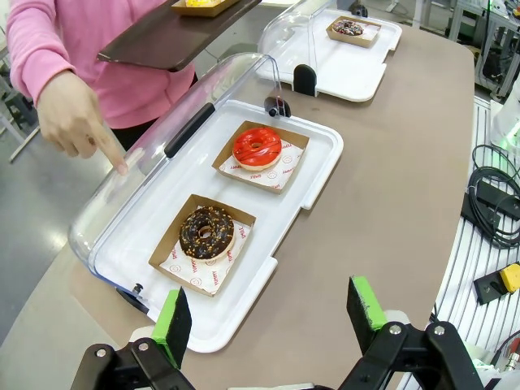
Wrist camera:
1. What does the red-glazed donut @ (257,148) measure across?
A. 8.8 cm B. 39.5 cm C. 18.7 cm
A
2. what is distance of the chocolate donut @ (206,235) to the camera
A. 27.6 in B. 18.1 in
B
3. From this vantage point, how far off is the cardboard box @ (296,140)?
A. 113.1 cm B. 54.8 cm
B
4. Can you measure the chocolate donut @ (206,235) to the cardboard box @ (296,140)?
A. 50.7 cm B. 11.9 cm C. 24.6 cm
C
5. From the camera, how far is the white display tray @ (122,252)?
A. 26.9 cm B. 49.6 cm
B
